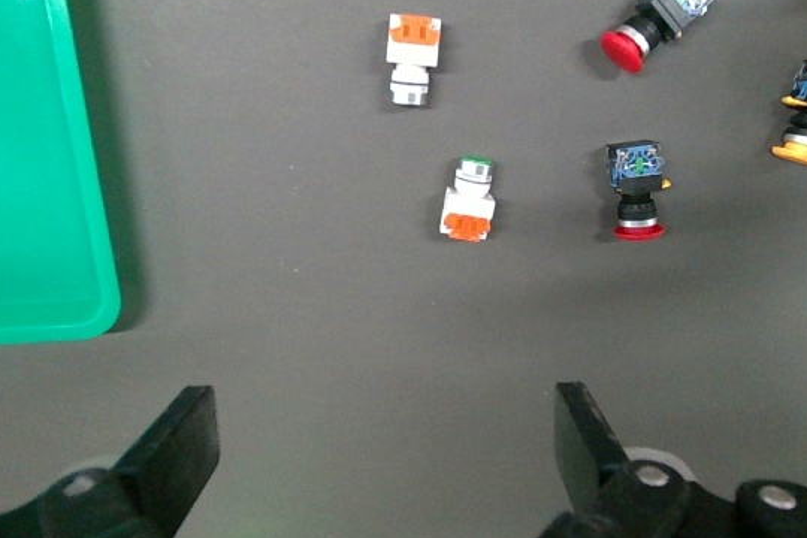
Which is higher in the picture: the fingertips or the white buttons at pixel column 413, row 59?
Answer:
the white buttons at pixel column 413, row 59
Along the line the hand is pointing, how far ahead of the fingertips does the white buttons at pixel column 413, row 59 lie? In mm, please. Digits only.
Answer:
264
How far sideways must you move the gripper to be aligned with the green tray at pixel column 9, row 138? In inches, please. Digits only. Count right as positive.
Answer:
-12
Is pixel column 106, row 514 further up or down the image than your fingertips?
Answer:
down
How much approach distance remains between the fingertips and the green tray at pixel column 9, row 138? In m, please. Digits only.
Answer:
0.29
